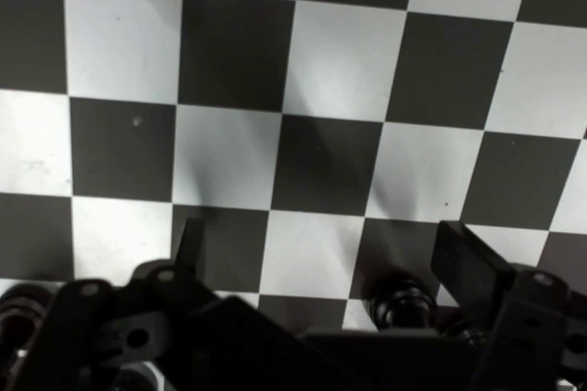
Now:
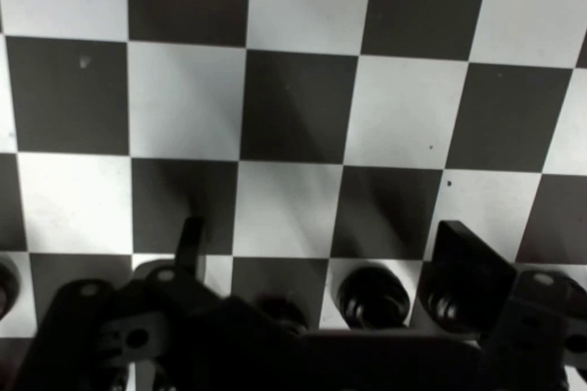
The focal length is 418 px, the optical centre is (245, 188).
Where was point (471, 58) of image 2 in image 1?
[486, 128]
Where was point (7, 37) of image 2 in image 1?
[71, 98]
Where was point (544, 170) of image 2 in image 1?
[551, 228]
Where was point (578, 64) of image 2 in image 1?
[586, 136]
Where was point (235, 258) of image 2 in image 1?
[261, 295]
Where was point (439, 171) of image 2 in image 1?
hidden
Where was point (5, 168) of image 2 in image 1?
[60, 210]
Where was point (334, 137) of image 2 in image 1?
[357, 192]
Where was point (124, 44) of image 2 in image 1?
[174, 106]
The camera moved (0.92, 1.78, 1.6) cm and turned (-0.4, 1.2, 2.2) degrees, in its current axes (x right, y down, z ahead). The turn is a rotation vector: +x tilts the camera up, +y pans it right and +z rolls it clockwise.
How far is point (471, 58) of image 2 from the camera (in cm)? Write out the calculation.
In image 1: (486, 128)
Lens distortion: small
With the camera's turn undone = (486, 128) rotated by (0.4, -1.2, -2.2) degrees = (472, 117)
Shift in y = 117 − 58 = 59 px
Pixels from centre = 117 − 188 = -71 px
Depth = (focal length × move down − pixels from centre × move ahead) / shift = (418 × 1.78 − (-71) × 1.6) / 59 = (744.04 − (-113.6)) / 59 = 857.64 / 59 = 14.5 cm
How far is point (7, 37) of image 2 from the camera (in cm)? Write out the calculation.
In image 1: (71, 98)
Lens distortion: small
With the camera's turn undone = (71, 98) rotated by (0.4, -1.2, -2.2) degrees = (57, 101)
Shift in y = 101 − 37 = 64 px
Pixels from centre = 101 − 188 = -87 px
Depth = (focal length × move down − pixels from centre × move ahead) / shift = (418 × 1.78 − (-87) × 1.6) / 64 = (744.04 − (-139.2)) / 64 = 883.24 / 64 = 13.8 cm
